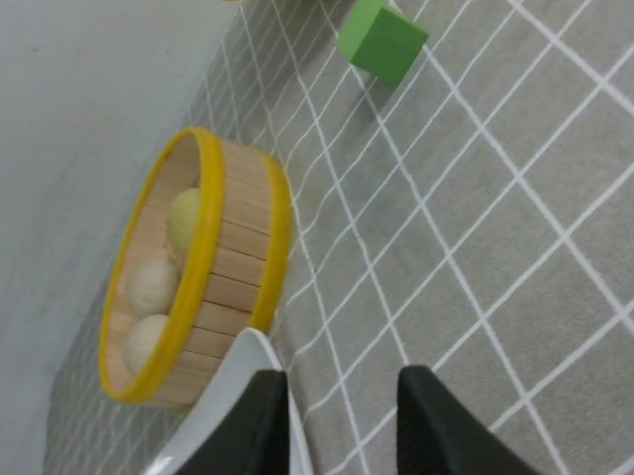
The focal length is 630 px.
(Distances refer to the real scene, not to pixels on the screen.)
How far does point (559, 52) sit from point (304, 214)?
21.8cm

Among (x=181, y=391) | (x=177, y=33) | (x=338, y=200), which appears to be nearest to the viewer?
(x=338, y=200)

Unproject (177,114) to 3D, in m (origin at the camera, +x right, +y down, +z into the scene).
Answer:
(-0.190, -0.167, 0.870)

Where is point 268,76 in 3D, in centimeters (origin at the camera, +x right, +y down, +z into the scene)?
(-4.6, -15.4, 60.8)

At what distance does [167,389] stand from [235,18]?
49.3 cm

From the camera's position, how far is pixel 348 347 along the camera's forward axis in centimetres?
35.9

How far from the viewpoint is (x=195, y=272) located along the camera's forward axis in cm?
42.2

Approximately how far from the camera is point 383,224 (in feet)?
1.192

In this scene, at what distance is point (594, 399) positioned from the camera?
0.718 feet

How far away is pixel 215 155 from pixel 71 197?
537mm

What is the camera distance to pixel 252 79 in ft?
2.128

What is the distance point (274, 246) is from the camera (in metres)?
0.454

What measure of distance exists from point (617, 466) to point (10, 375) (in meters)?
1.147

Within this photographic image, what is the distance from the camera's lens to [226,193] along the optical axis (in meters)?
0.449

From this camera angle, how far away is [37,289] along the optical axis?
102.3 cm

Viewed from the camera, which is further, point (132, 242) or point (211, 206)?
point (132, 242)

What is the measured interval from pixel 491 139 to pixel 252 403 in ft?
0.780

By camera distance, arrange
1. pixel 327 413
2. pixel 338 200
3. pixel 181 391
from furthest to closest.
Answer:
pixel 181 391 > pixel 338 200 > pixel 327 413

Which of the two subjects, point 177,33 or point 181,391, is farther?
point 177,33

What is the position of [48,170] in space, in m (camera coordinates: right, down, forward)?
(-0.374, -0.093, 0.890)

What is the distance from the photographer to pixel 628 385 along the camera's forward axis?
21.0 cm

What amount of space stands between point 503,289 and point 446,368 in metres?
0.045

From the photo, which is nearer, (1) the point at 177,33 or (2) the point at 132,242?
(2) the point at 132,242
